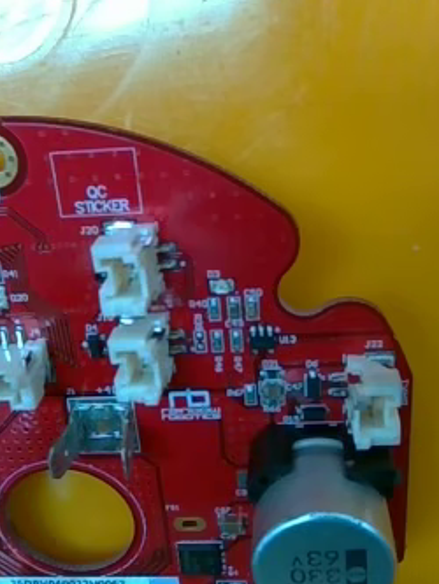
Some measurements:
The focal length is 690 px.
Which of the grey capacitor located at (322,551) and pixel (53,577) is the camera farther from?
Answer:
pixel (53,577)
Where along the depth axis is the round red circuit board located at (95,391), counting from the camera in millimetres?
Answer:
86 mm
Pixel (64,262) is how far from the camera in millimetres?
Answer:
79 mm
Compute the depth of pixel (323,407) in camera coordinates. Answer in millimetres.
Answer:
85 mm
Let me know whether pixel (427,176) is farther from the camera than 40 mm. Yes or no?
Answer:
yes
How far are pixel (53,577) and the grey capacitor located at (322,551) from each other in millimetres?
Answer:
46 mm
